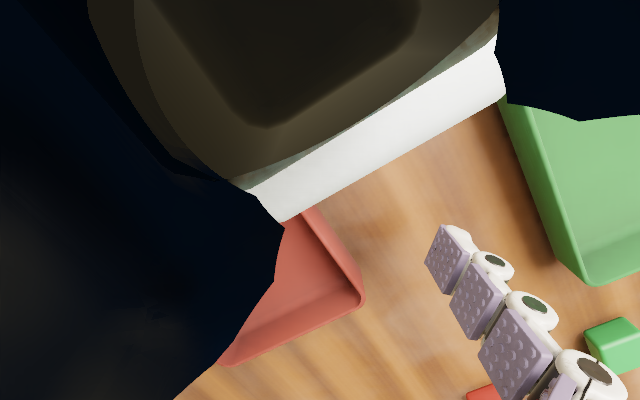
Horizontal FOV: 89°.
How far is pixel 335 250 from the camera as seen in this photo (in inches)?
7.03

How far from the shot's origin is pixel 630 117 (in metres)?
0.173

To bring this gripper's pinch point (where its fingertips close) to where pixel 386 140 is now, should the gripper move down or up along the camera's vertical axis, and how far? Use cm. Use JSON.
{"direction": "up", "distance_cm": 1.8}

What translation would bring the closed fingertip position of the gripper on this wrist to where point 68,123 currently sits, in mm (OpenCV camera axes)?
(-10, -13, -132)

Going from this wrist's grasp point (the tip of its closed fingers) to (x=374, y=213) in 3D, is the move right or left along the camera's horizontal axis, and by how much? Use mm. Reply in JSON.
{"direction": "right", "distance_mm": 37}

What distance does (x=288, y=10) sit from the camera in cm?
4.1

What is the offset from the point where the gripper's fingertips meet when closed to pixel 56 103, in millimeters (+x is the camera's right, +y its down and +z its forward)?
(-10, -14, -132)

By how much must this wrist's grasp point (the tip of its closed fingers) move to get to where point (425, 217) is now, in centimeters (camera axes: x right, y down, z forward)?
(6.9, 0.2, 5.2)

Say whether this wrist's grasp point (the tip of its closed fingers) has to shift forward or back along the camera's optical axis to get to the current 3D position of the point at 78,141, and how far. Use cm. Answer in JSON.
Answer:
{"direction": "back", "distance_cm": 13.2}

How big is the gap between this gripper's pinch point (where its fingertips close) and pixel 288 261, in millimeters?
70

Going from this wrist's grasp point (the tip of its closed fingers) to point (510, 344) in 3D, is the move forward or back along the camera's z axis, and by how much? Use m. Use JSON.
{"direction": "back", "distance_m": 0.052}

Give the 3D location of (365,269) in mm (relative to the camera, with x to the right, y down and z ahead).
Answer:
(30, 46, 217)

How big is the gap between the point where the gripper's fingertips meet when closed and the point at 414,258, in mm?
97

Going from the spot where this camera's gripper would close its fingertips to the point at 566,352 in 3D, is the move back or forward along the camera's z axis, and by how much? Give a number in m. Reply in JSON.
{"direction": "back", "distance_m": 0.061}

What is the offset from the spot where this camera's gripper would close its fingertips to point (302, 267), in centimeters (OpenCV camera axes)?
(-0.8, 3.5, 6.3)

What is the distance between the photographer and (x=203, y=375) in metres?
0.260

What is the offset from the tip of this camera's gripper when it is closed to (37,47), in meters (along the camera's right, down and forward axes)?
(-0.011, -0.017, -0.133)
